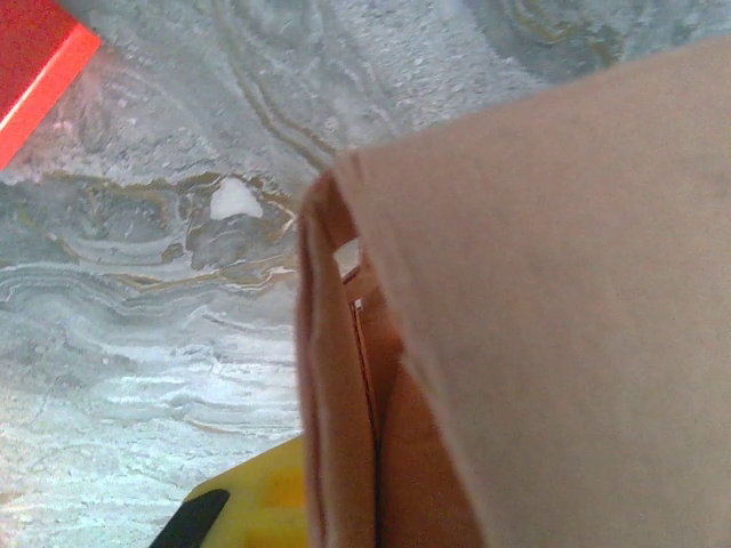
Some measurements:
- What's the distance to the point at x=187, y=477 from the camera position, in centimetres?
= 22.3
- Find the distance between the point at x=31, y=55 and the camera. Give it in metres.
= 0.131
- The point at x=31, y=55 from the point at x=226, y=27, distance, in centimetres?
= 6.7
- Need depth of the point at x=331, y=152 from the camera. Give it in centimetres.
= 19.8
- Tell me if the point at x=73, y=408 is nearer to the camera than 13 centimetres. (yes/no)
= no
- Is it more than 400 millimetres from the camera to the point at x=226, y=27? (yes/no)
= no
